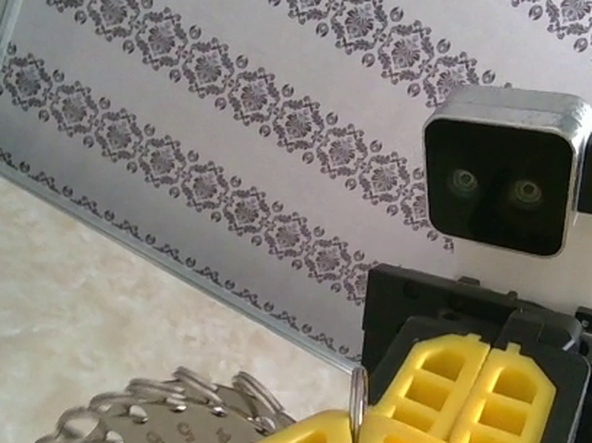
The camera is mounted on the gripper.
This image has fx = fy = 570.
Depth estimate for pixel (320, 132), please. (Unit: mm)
672 mm

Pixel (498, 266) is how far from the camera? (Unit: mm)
186 mm

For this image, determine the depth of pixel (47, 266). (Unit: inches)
23.2 in

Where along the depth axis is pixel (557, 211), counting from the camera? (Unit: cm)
15.1 cm

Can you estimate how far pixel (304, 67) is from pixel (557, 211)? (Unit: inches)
20.7 in

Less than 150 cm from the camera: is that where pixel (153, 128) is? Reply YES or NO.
YES

